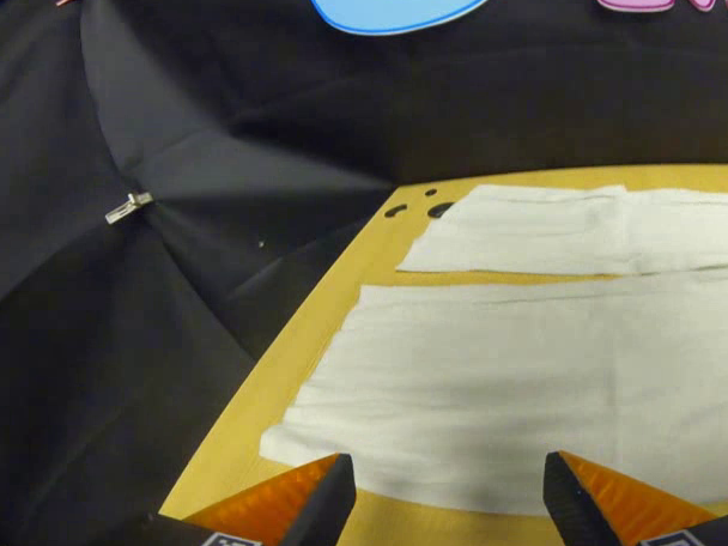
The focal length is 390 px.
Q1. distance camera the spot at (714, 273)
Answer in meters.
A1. It's about 0.271 meters away.

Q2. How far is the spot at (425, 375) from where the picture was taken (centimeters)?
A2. Maybe 33.5 centimeters.

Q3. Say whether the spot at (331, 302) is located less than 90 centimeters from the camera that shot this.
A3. Yes.

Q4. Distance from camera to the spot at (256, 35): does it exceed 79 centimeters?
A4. No.

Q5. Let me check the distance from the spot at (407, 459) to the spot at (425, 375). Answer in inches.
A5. Straight line: 3.8 inches.

